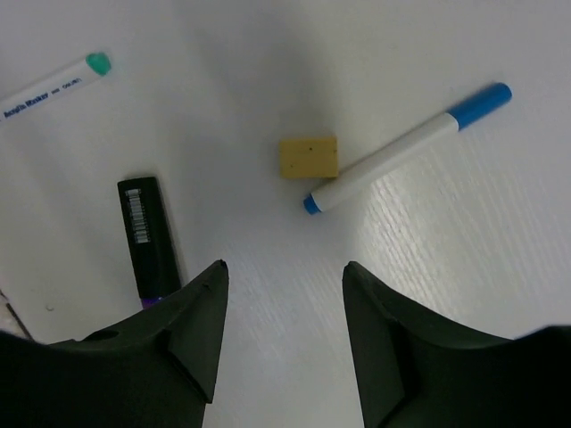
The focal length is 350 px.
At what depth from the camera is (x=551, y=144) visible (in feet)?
0.614

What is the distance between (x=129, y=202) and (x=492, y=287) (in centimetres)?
22.0

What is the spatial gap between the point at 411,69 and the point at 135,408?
192 millimetres

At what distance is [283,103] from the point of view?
0.643ft

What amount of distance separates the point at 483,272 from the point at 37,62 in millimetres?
290

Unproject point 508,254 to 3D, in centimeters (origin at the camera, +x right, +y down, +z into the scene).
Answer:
(12.5, 2.1, 20.1)

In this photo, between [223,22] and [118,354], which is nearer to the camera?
[118,354]

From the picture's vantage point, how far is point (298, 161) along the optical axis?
0.630 ft

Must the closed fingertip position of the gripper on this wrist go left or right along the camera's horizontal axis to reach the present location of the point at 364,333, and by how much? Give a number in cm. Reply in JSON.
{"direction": "right", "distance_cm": 2.5}

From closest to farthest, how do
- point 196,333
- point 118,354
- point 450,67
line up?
point 118,354
point 196,333
point 450,67

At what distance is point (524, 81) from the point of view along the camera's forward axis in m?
0.182

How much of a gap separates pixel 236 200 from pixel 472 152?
13.6cm

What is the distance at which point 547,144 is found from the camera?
0.187 m

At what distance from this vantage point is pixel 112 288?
0.753 ft

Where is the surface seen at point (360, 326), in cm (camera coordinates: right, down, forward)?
(2.2, 3.4, 11.0)

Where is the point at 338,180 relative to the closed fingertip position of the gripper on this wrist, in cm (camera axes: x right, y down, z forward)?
(2.9, -4.3, 5.0)

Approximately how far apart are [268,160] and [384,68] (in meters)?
0.081

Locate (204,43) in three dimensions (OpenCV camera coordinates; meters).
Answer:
(-0.048, -0.097, 0.193)

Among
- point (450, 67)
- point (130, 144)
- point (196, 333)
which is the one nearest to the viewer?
point (196, 333)

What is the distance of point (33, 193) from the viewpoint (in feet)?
0.725

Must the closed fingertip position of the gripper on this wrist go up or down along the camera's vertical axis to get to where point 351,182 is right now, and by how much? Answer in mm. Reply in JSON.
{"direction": "up", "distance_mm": 42}

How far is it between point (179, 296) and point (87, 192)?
0.503 feet

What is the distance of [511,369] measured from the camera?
0.042 metres

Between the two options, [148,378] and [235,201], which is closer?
[148,378]

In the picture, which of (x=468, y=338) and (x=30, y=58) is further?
(x=30, y=58)

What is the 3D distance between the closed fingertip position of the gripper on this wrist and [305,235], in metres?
0.063

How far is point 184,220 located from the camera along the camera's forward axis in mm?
215
